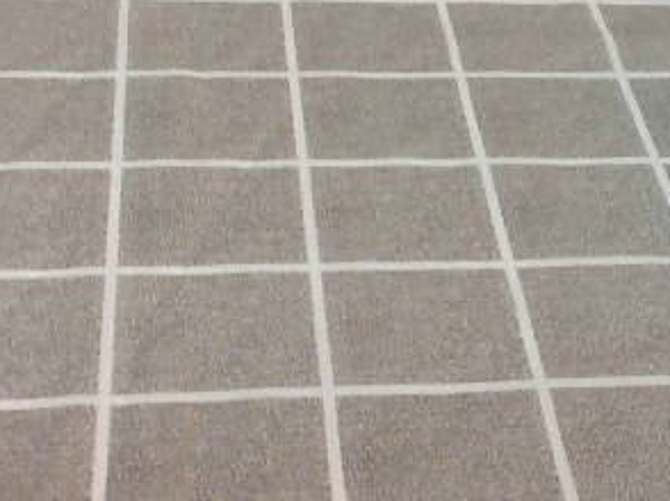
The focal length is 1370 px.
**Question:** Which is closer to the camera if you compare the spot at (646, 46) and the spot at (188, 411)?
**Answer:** The spot at (188, 411).

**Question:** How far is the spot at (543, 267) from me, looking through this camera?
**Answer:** 13.7 in.

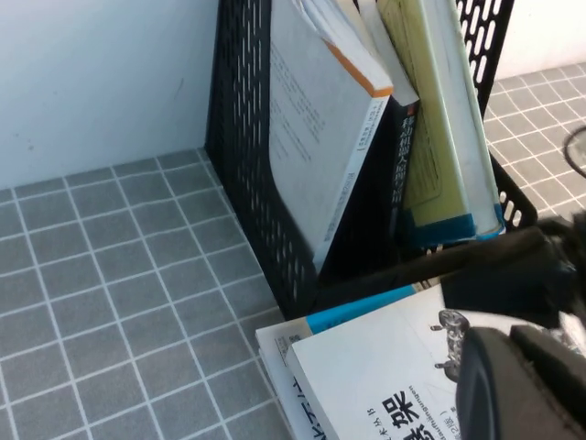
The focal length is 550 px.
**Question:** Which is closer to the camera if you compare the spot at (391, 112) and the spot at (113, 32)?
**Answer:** The spot at (391, 112).

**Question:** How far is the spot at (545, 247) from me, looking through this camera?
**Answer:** 13.6 in.

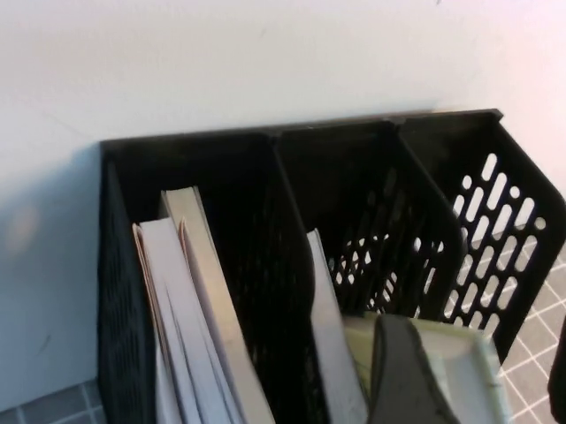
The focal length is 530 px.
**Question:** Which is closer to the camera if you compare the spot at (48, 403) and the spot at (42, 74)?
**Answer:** The spot at (42, 74).

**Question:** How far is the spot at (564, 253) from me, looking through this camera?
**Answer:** 30.0 in.

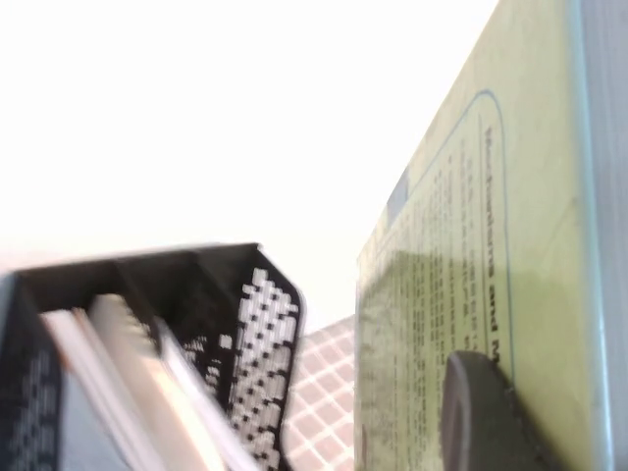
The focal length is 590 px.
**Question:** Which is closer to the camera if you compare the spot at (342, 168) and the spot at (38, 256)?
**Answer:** The spot at (38, 256).

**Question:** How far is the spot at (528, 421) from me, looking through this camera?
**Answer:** 3.3 in.

